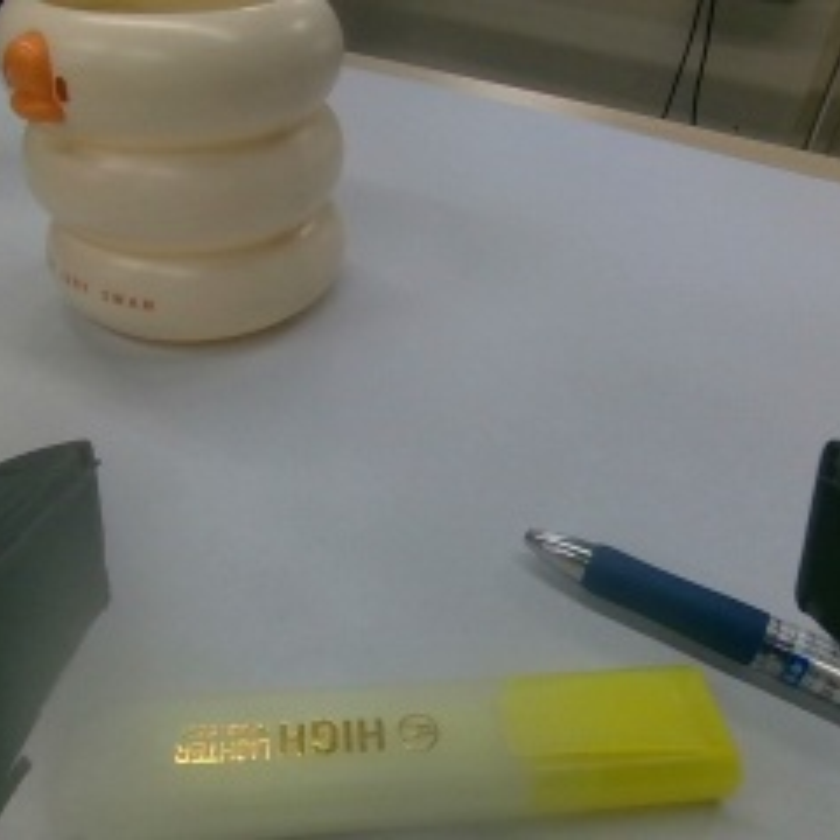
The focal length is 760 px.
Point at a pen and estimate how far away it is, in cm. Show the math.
Pixel: (764, 642)
Edges: (727, 656), (753, 607)
Apparent size = √((753 - 727)² + (656 - 607)²) = 55 px
True size ≈ 1.2 cm
Depth = focal length · true size / apparent size = 760 · 1.2 / 55 = 16.6 cm
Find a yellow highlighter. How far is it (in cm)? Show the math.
Pixel: (285, 764)
Edges: (61, 781), (724, 733)
Apparent size = √((724 - 61)² + (781 - 733)²) = 665 px
True size ≈ 12.2 cm
Depth = focal length · true size / apparent size = 760 · 12.2 / 665 = 13.9 cm
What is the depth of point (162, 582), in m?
0.18
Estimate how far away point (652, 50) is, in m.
1.37
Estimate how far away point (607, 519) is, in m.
0.19
